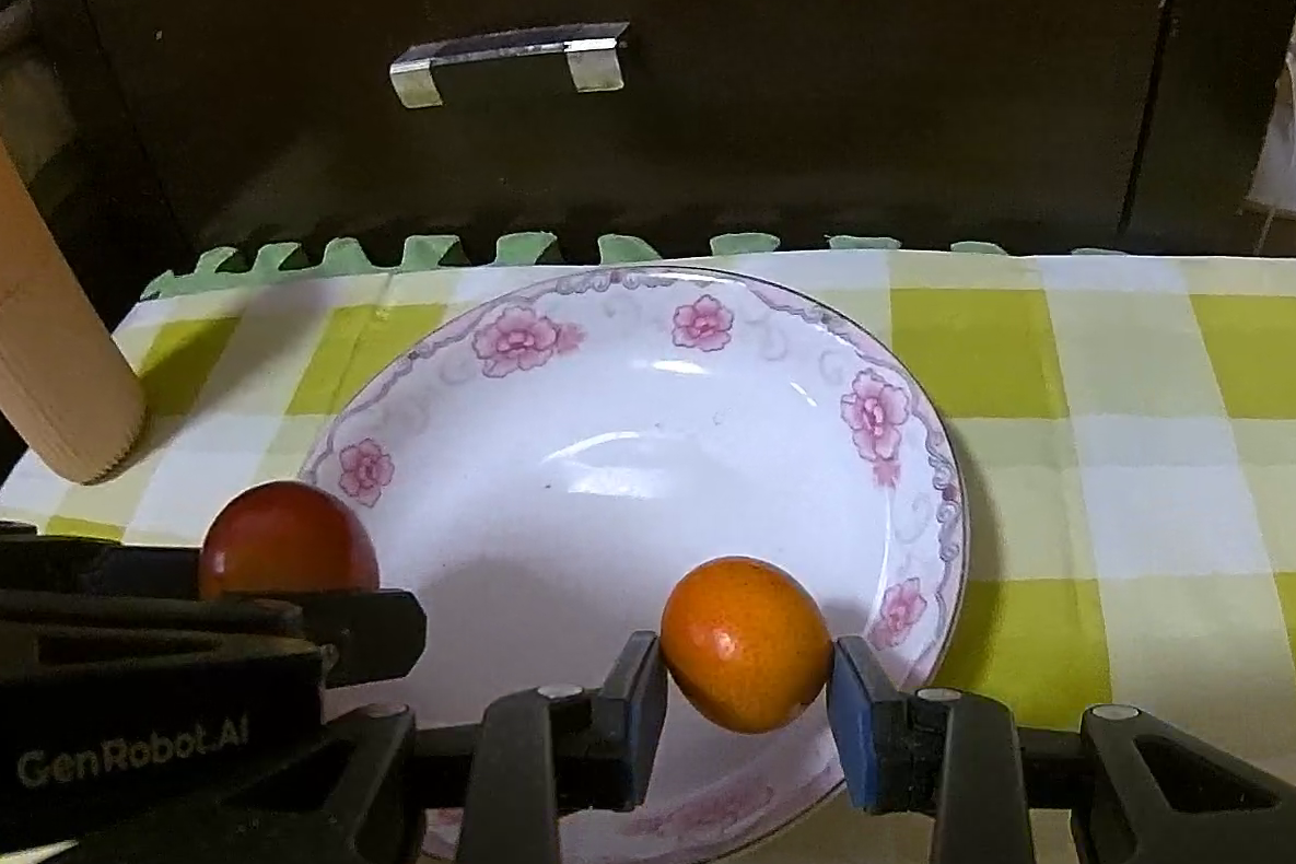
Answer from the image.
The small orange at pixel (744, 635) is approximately 2.7cm in width.
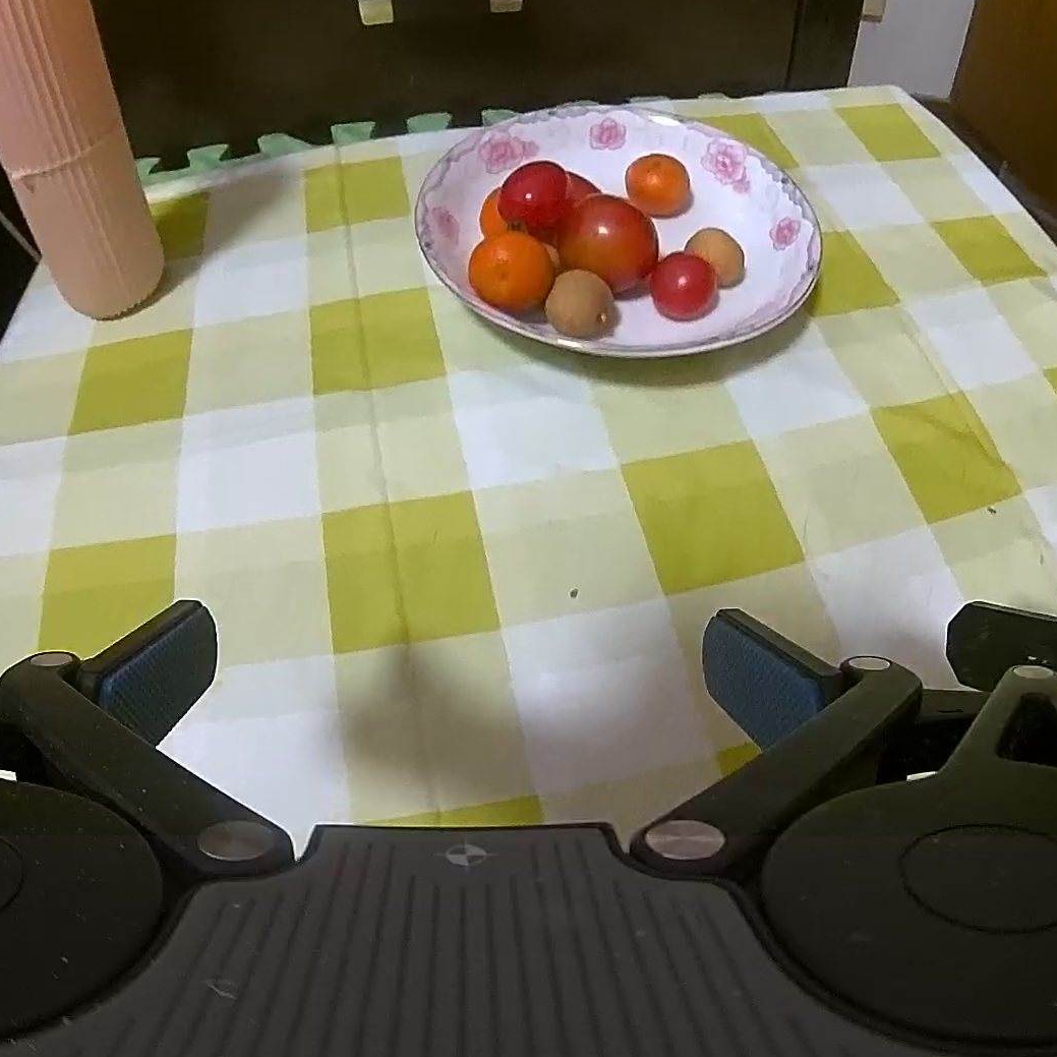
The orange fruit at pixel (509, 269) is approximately 3.4cm in width.
